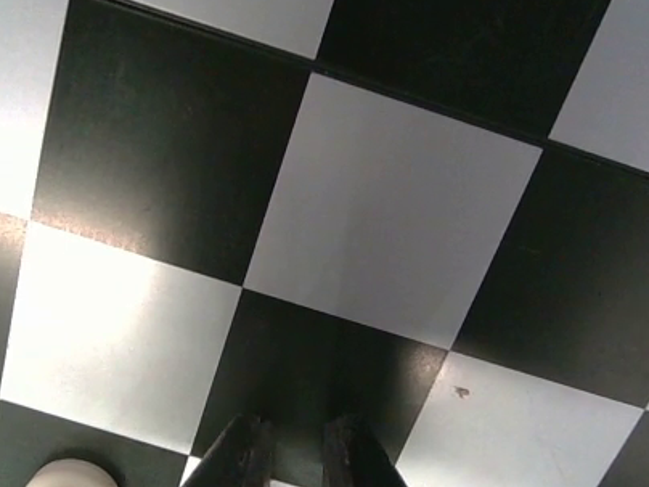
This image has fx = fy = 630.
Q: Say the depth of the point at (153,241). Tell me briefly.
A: Looks like 8.8 centimeters.
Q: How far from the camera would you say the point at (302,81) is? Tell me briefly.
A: Looks like 7.9 centimeters.
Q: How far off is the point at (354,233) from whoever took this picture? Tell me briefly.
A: 8.7 centimeters, roughly.
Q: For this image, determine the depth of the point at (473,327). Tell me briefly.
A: Around 9.2 centimeters.
